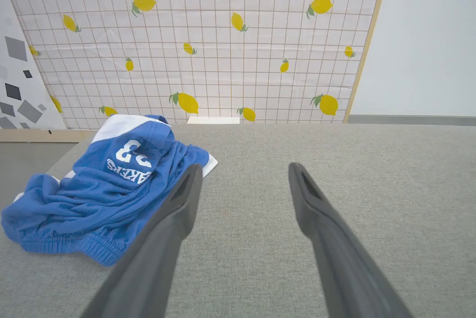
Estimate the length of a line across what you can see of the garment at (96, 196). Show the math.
True size ~ 17.4 cm
Edge pixels: (39, 252), (169, 127)
Size in the image = sqrt((169 - 39)**2 + (252 - 127)**2) = 180 px
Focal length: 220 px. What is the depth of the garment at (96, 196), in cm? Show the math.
Depth = focal length * true size / size in the image = 220 * 17.4 / 180 = 21.3 cm
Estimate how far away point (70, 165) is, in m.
0.343
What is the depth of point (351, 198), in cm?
25.4
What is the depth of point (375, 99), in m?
1.075
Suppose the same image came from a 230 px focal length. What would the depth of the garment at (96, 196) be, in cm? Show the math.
Depth = focal length * true size / size in the image = 230 * 17.4 / 180 = 22.2 cm
